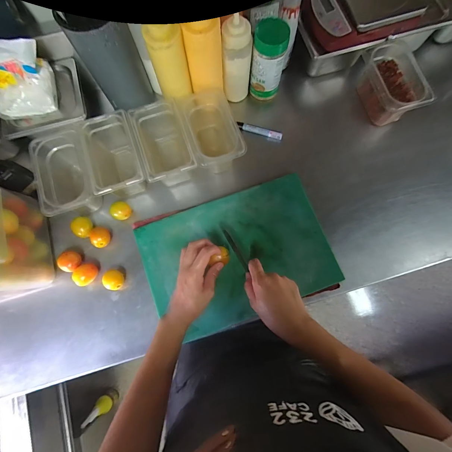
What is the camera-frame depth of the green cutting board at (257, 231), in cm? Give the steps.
Edges: (150, 288), (321, 229)
Actual span across the line of sight ≈ 38.8 cm
Apparent span = sqrt((321 - 150)^2 + (288 - 229)^2) = 181 px
Focal length ≈ 260 px
Depth = focal length * actual span / apparent span = 260 * 38.8 / 181 = 55.7 cm
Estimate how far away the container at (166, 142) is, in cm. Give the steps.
Edges: (151, 103), (176, 184)
Actual span across the line of sight ≈ 19.3 cm
Apparent span = sqrt((176 - 151)^2 + (184 - 103)^2) = 85 px
Depth = focal length * actual span / apparent span = 260 * 19.3 / 85 = 59.0 cm
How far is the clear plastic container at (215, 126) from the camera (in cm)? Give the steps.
Edges: (197, 93), (228, 169)
Actual span across the line of sight ≈ 18.7 cm
Apparent span = sqrt((228 - 197)^2 + (169 - 93)^2) = 82 px
Depth = focal length * actual span / apparent span = 260 * 18.7 / 82 = 59.3 cm
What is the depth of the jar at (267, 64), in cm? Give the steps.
Edges: (273, 17), (266, 100)
Actual span across the line of sight ≈ 19.0 cm
Apparent span = sqrt((273 - 266)^2 + (100 - 17)^2) = 83 px
Depth = focal length * actual span / apparent span = 260 * 19.0 / 83 = 59.5 cm
